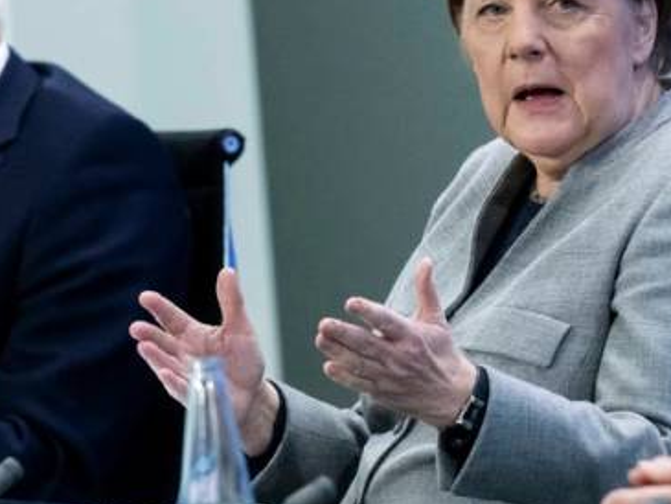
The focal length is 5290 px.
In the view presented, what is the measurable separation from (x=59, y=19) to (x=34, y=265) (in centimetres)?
412

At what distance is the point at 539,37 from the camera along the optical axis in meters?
6.06

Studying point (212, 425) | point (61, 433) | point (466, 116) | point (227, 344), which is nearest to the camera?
point (212, 425)

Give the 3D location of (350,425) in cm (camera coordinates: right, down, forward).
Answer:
(2, 21, 624)

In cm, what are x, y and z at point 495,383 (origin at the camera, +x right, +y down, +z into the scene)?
(16, 13, 525)

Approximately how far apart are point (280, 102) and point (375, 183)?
40 cm

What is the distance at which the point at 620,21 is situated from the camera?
20.0 ft

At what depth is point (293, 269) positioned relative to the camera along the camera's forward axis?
10.6 metres

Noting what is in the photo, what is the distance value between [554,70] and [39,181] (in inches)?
48.2

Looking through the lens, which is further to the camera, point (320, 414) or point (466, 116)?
point (466, 116)

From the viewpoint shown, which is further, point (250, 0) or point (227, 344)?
point (250, 0)

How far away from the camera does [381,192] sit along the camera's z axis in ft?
33.8

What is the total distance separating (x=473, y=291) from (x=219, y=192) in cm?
107

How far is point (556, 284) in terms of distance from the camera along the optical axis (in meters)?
5.86

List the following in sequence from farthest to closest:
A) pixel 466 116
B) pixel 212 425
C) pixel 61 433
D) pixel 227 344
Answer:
pixel 466 116
pixel 61 433
pixel 227 344
pixel 212 425

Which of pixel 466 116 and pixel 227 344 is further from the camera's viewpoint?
pixel 466 116

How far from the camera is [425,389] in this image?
5185 mm

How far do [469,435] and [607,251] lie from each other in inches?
23.4

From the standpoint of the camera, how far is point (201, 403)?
15.1 ft

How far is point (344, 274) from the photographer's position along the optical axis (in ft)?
34.3

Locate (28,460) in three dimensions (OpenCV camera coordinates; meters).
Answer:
(-0.39, 0.26, 6.73)

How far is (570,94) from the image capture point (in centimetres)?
608

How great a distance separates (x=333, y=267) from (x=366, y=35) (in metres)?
0.50
